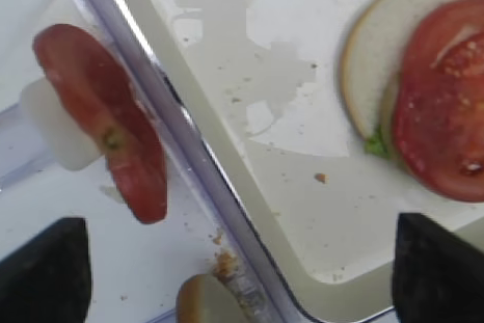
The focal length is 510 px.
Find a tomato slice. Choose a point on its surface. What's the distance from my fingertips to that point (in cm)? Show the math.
Where the fingertips would meet: pixel (243, 251), depth ≈ 12.1 cm
Tomato slice: pixel (90, 82), depth ≈ 19.6 cm
Ahead = object depth - fingertip depth = 19.6 - 12.1 = 7.5 cm
Right of the fingertips ≈ -5.8 cm
Down from the fingertips ≈ -4.8 cm
Straight-line distance = sqrt(ahead^2 + right^2 + down^2) = sqrt(7.5^2 + (-5.8)^2 + (-4.8)^2) = 10.6 cm
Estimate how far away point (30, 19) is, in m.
0.242
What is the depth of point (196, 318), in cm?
21.5
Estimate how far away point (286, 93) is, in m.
0.255
